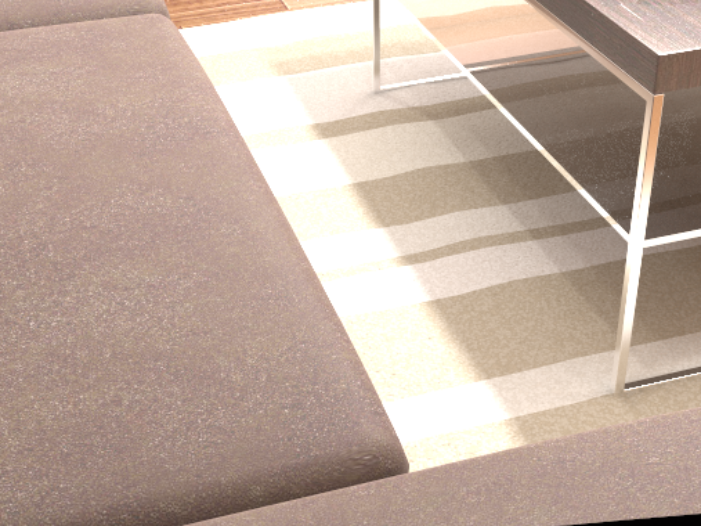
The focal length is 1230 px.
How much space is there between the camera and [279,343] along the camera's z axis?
1074 millimetres

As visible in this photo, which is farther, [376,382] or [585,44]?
[376,382]

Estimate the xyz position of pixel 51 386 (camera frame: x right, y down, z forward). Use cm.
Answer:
(-25, 10, 101)

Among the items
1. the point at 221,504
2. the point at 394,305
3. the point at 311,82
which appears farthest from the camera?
the point at 311,82

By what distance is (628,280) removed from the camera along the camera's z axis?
5.71 feet

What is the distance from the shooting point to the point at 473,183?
7.84ft

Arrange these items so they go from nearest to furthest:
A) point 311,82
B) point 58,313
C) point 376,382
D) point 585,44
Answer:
1. point 58,313
2. point 585,44
3. point 376,382
4. point 311,82

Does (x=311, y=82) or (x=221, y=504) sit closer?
(x=221, y=504)

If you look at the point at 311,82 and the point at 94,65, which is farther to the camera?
the point at 311,82

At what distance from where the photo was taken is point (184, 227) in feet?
3.99

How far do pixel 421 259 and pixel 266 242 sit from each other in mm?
981

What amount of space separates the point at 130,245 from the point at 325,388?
0.27 meters

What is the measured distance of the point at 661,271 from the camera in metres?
2.13

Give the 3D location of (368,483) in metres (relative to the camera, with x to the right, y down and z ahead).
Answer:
(0.01, 0.17, 0.94)

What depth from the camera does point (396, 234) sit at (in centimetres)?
224

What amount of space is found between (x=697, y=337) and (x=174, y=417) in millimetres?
1200

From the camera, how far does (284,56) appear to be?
2905mm

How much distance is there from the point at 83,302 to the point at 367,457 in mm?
311

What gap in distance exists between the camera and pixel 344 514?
90 cm

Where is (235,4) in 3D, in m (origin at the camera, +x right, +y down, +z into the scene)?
(-0.30, -0.68, 3.19)

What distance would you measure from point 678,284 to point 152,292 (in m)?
1.22

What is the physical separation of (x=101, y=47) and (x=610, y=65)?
68 cm

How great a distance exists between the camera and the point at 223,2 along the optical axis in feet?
10.5
